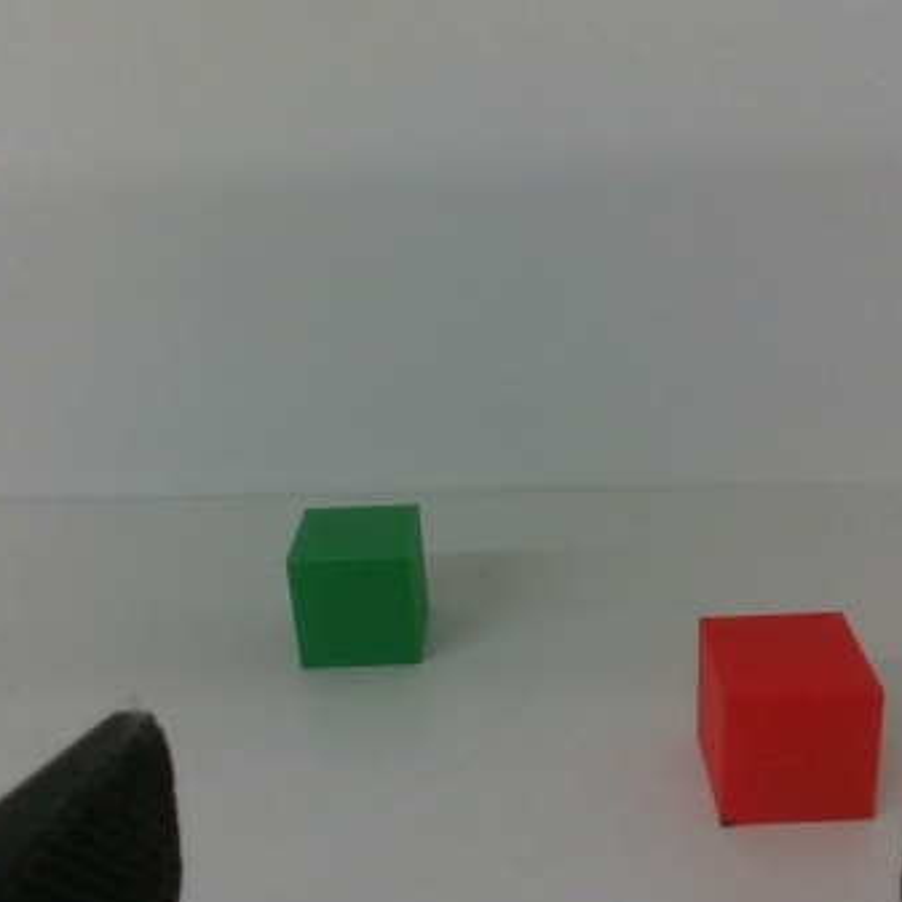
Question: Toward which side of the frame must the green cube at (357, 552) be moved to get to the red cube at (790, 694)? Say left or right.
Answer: Right

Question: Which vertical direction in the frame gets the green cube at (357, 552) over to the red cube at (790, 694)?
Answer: Down

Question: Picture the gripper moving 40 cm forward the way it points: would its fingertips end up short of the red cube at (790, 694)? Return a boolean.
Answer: False

